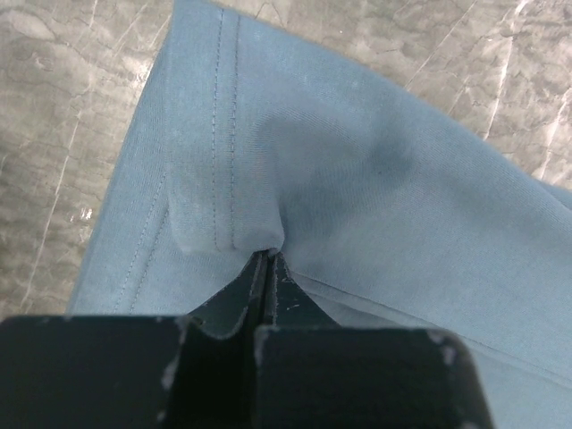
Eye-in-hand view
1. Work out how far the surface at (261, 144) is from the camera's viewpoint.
Its depth is about 14.8 cm.
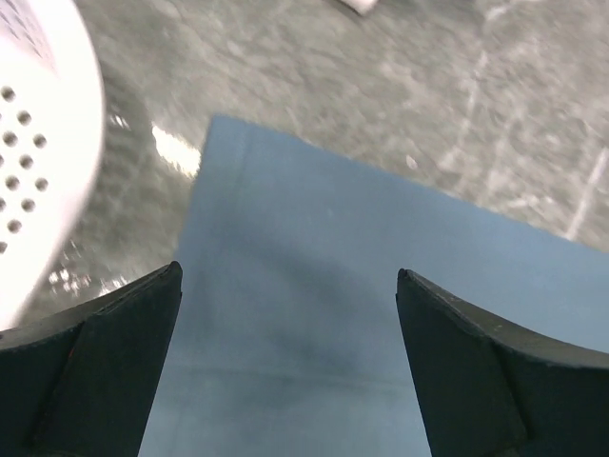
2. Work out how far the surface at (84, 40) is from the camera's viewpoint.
Its depth is about 12.5 cm.
